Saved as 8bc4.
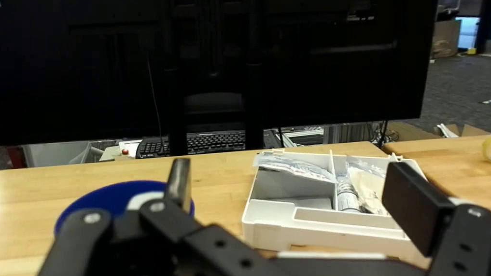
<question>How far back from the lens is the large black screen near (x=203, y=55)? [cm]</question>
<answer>113.3</answer>
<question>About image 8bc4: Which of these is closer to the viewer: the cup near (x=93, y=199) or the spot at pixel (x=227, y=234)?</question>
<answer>spot at pixel (x=227, y=234)</answer>
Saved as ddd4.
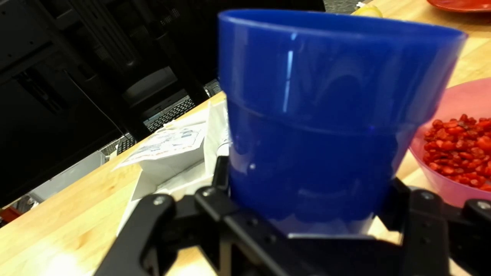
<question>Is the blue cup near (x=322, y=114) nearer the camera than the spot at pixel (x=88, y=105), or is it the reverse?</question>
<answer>blue cup near (x=322, y=114)</answer>
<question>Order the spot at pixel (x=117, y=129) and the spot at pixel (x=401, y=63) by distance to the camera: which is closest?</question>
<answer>spot at pixel (x=401, y=63)</answer>
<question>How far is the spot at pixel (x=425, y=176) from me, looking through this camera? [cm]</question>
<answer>23.7</answer>
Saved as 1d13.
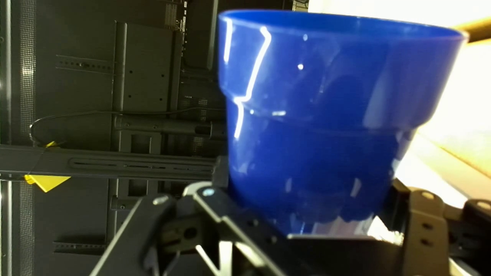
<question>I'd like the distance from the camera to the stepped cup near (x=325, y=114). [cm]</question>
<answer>8.6</answer>
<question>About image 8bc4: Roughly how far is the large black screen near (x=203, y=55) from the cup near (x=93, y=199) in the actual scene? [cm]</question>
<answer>93.6</answer>
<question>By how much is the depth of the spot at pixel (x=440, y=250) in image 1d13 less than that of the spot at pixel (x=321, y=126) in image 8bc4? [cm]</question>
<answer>126.8</answer>
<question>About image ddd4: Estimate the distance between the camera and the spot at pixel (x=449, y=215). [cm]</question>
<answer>11.1</answer>
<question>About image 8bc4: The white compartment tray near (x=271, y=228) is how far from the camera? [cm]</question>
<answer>40.4</answer>
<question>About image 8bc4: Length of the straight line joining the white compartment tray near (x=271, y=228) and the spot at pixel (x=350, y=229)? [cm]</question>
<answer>8.6</answer>
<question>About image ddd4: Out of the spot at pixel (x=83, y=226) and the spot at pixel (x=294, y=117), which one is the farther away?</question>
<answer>spot at pixel (x=83, y=226)</answer>
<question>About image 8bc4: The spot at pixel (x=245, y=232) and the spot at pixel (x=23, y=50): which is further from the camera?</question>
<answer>spot at pixel (x=23, y=50)</answer>
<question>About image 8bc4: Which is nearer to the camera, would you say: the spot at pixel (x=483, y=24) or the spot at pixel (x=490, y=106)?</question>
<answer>spot at pixel (x=490, y=106)</answer>
